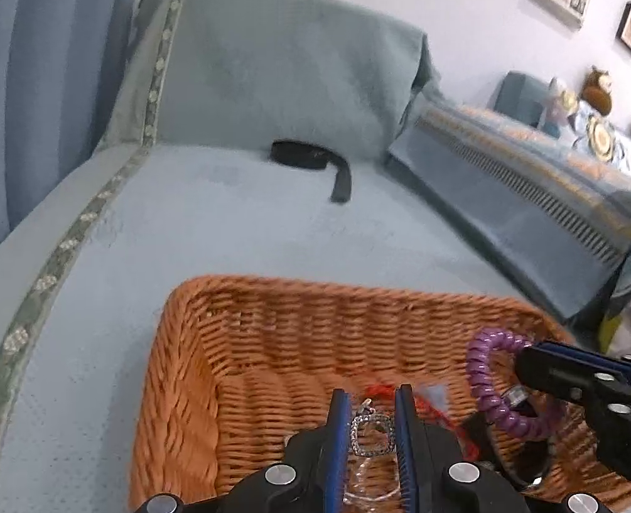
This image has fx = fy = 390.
Operator: Tell me how far it is between point (x=278, y=42) and point (x=463, y=174). Measure in centimeters.
Robot: About 57.4 centimetres.
Operator: Locate the orange wicker basket and estimate the distance from the camera (centimeters).
Robot: (x=312, y=291), 25.3 centimetres
Operator: Which is further into the scene, point (x=263, y=25) or point (x=550, y=198)?
Robot: Point (x=263, y=25).
